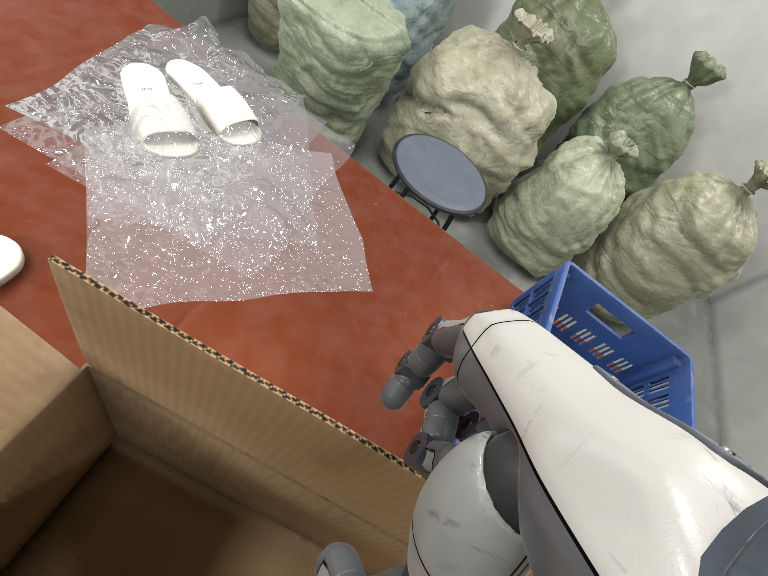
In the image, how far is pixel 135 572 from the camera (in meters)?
0.418

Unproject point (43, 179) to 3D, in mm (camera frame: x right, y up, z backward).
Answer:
(-502, 160, -596)

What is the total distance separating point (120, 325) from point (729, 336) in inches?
117.43

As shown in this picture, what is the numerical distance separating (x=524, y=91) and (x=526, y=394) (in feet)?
5.528

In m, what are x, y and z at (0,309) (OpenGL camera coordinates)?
(-0.244, -0.014, -0.257)

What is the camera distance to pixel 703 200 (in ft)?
5.270

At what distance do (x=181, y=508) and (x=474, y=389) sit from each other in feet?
1.586

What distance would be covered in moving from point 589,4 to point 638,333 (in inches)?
66.64

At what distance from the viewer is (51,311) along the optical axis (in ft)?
1.682

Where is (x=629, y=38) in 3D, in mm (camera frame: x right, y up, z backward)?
(1225, 1245, -2018)

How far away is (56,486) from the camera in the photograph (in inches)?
15.09

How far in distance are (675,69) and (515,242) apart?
122.3 centimetres

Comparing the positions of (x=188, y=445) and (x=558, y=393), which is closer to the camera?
(x=558, y=393)

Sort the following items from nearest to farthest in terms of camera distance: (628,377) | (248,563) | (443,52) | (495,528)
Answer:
1. (495,528)
2. (248,563)
3. (628,377)
4. (443,52)

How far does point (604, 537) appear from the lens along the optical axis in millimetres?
64

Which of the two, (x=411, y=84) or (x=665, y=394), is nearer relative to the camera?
(x=665, y=394)

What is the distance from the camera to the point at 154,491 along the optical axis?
0.458 m

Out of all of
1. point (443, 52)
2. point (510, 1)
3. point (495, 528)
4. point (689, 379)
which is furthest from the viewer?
point (510, 1)

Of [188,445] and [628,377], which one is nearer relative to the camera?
[188,445]

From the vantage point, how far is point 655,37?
1.970 metres

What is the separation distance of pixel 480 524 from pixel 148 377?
249 millimetres

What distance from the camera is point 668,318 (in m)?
2.315

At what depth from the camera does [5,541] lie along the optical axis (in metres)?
0.348
